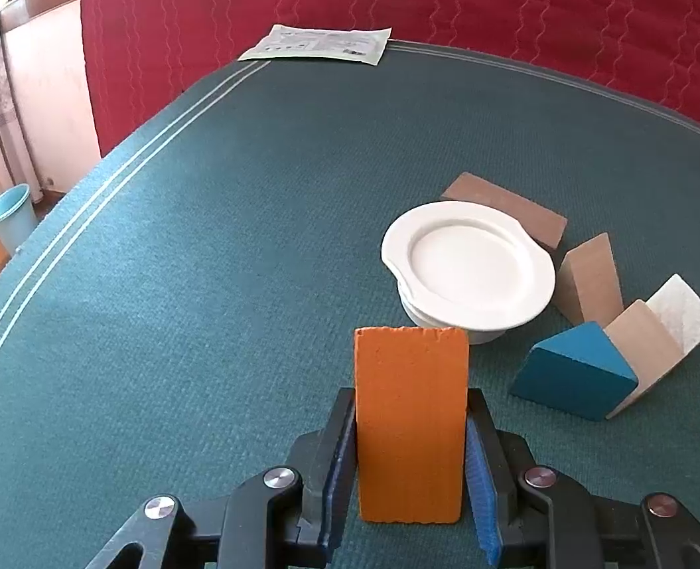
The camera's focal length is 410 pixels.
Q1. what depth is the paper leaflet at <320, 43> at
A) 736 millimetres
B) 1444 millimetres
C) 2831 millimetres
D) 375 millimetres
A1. D

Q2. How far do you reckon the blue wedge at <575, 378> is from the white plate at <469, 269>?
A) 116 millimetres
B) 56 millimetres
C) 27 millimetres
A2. B

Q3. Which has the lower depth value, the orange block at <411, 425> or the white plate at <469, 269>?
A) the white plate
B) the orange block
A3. B

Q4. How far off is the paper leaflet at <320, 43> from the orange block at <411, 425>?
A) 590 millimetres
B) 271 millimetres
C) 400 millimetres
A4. C

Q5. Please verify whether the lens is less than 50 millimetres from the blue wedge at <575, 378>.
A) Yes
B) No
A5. B

